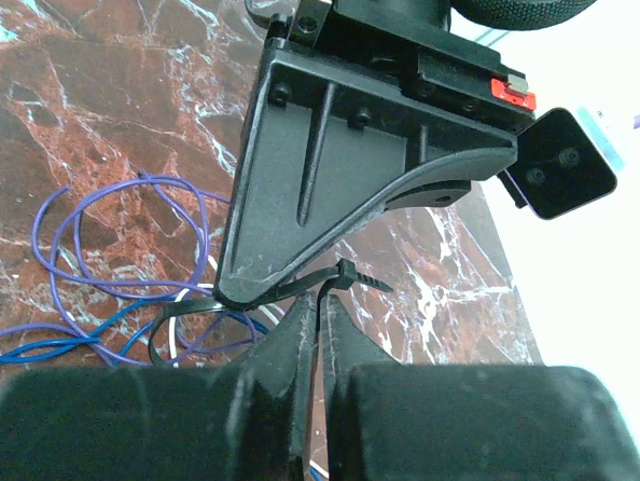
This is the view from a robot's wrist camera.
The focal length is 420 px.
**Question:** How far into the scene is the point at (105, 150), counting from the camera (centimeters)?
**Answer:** Approximately 20.4 centimeters.

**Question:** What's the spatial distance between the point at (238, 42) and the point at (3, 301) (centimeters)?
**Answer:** Approximately 25.7 centimeters.

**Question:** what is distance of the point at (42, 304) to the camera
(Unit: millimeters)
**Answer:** Approximately 157 millimeters.

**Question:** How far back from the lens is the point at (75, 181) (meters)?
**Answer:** Depth: 0.187 meters.

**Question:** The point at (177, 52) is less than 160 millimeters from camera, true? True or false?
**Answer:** false

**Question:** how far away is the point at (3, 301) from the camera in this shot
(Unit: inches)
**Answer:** Somewhere near 5.8 inches.

